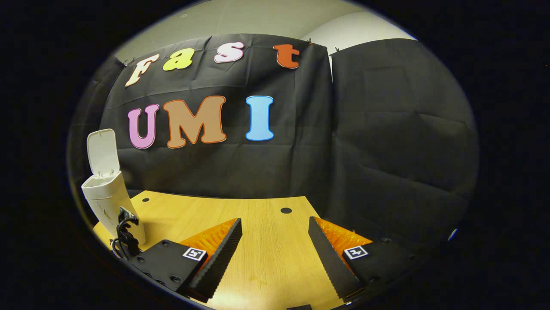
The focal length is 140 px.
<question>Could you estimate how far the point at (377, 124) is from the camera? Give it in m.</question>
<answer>0.525 meters</answer>
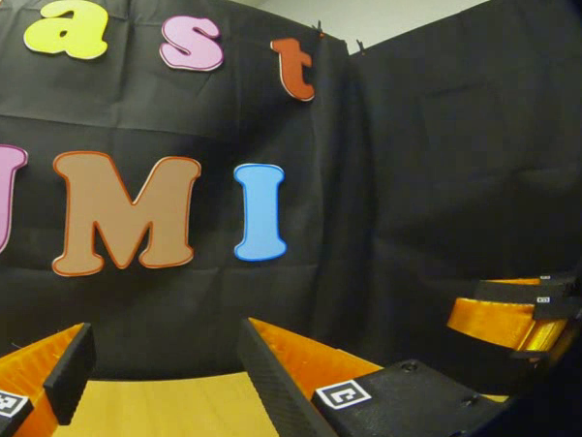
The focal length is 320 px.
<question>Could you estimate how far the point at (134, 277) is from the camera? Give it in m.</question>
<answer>0.580 meters</answer>
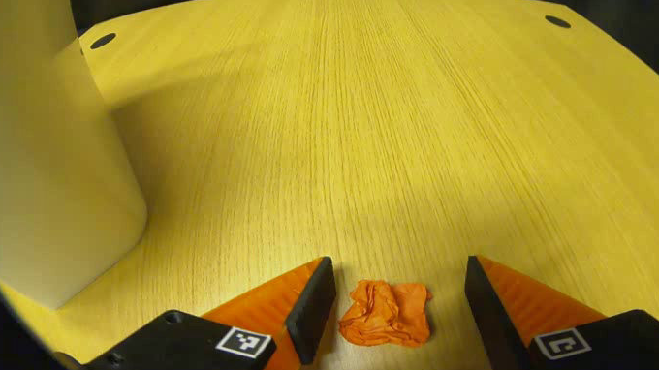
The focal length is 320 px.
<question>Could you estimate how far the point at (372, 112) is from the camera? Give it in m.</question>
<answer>0.249 meters</answer>
